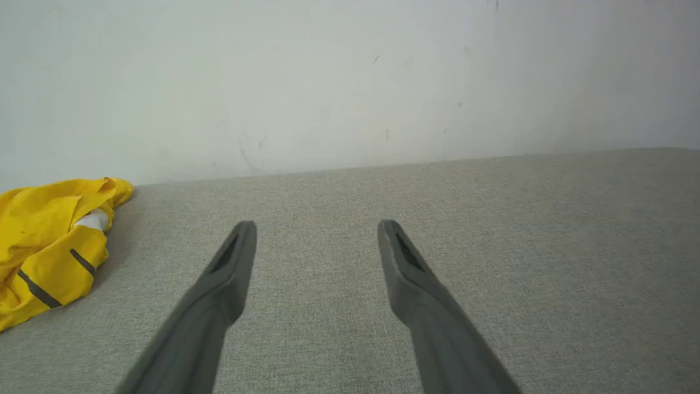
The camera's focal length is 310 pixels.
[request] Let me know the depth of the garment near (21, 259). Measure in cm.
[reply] Approximately 22.9 centimetres
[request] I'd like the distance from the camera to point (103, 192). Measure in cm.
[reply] Approximately 32.2 centimetres
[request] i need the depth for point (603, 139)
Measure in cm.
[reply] Approximately 63.5 centimetres
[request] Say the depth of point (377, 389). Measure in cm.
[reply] Approximately 20.0 centimetres
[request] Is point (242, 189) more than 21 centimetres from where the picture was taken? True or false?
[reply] True
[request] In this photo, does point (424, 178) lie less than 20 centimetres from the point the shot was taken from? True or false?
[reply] False
